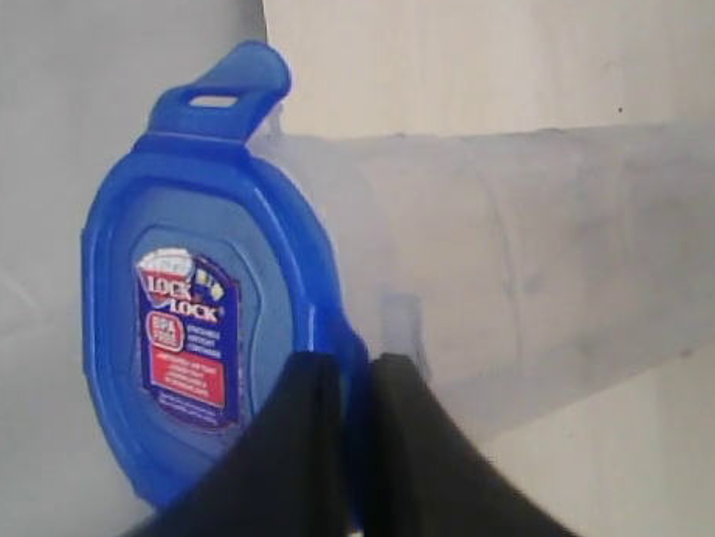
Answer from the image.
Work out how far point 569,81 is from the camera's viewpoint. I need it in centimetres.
About 28.8 cm from the camera.
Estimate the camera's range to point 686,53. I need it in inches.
The camera is 9.7 in from point 686,53.
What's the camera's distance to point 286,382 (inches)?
Approximately 4.1 in.
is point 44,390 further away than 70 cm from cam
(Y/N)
N
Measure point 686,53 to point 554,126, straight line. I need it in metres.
I'd say 0.062 m.
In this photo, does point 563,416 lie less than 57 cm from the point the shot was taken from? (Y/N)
Y
